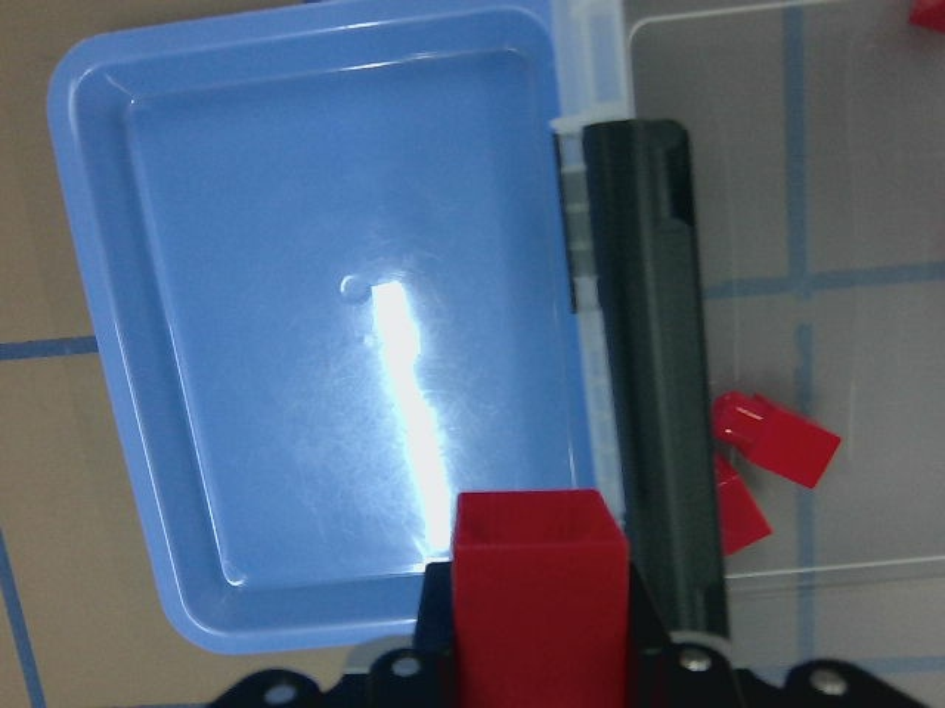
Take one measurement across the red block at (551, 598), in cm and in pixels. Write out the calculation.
Actual size ≈ 3.2 cm
Edge pixels: (454, 598), (628, 598)
Size in pixels = 628 - 454 = 174 px
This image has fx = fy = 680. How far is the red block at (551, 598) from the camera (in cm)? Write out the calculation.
Distance = focal length · actual size / size in pixels = 680 · 3.2 / 174 = 12.5 cm
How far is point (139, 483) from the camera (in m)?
0.368
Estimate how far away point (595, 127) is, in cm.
18.7
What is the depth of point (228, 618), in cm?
39.3
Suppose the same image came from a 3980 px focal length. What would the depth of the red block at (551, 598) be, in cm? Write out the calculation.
Distance = focal length · actual size / size in pixels = 3980 · 3.2 / 174 = 73.2 cm
